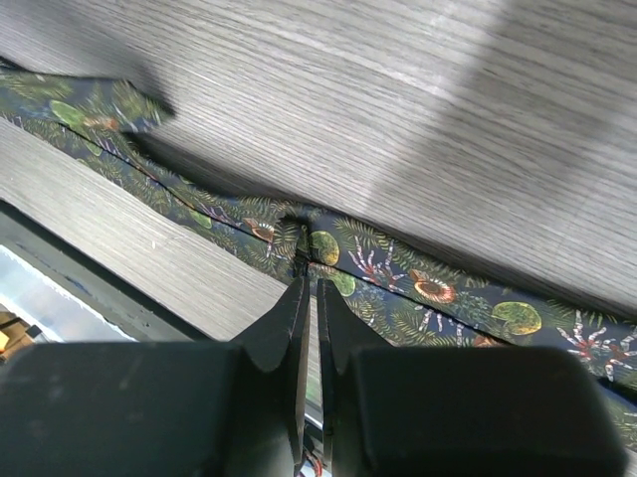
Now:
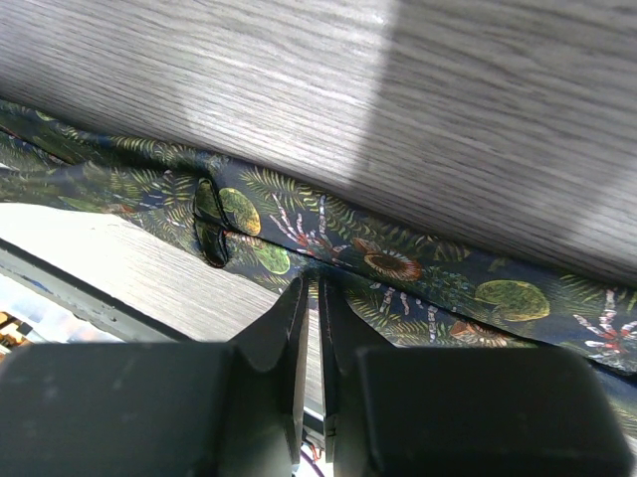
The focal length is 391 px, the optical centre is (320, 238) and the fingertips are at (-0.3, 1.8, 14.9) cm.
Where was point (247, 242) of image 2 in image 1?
[324, 270]
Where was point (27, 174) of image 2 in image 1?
[148, 203]
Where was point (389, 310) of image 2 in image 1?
[427, 328]
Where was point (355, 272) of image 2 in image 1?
[405, 296]
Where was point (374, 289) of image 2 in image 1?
[417, 311]
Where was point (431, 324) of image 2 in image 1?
[458, 338]
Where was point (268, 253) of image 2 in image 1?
[339, 279]
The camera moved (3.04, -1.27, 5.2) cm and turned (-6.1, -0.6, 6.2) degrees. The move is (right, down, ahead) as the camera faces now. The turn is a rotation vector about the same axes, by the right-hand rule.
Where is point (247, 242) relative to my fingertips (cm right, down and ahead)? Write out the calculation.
Same point in image 1: (324, 270)
Lens distortion: small
Corrected for the turn = (324, 270) rotated by (6.1, 0.6, -6.2) degrees = (329, 228)
Parallax in x = 329 - 247 = 82 px
Pixels from centre = 329 - 320 = 9 px
Depth = (focal length * move right - pixels from centre * move ahead) / parallax = (391 * 3.04 - 9 * 5.2) / 82 = (1188.64 - 46.8) / 82 = 1141.84 / 82 = 13.9 cm
Right of the camera = (x - centre x) * depth / focal length = (247 - 320) * 13.9 / 391 = -2.6 cm
Down from the camera = (y - centre y) * depth / focal length = (242 - 238) * 13.9 / 391 = 0.1 cm
From the fingertips = (right, down, depth) - fingertips = (-2.6, 0.1, 13.9) - (-0.3, 1.8, 14.9) = (-2.3, -1.7, -1.0) cm
Between the fingers? no
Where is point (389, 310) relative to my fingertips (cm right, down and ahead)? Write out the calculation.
Same point in image 1: (427, 328)
Lens distortion: small
Corrected for the turn = (427, 328) rotated by (6.1, 0.6, -6.2) degrees = (436, 273)
Parallax in x = 436 - 389 = 47 px
Pixels from centre = 436 - 320 = 116 px
Depth = (focal length * move right - pixels from centre * move ahead) / parallax = (391 * 3.04 - 116 * 5.2) / 47 = (1188.64 - 603.2) / 47 = 585.44 / 47 = 12.5 cm
Right of the camera = (x - centre x) * depth / focal length = (389 - 320) * 12.5 / 391 = 2.2 cm
Down from the camera = (y - centre y) * depth / focal length = (310 - 238) * 12.5 / 391 = 2.3 cm
From the fingertips = (right, down, depth) - fingertips = (2.2, 2.3, 12.5) - (-0.3, 1.8, 14.9) = (2.5, 0.5, -2.4) cm
Between the fingers? maybe
